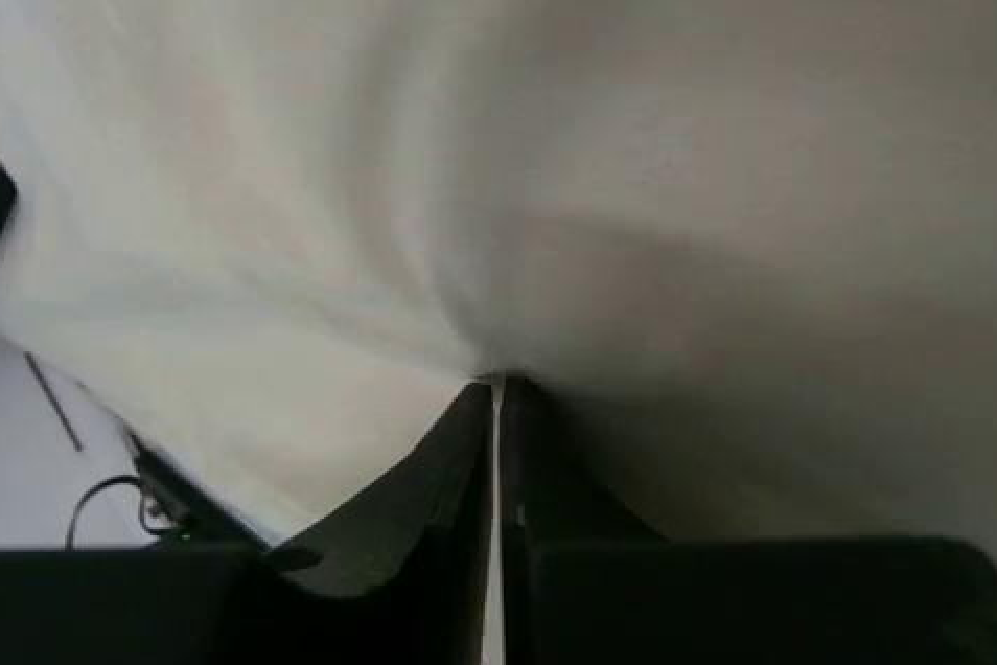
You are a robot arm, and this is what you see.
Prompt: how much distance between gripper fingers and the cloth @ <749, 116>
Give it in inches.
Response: 3.0 inches

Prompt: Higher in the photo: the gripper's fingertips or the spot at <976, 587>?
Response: the gripper's fingertips

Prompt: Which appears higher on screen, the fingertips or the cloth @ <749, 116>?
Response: the cloth @ <749, 116>

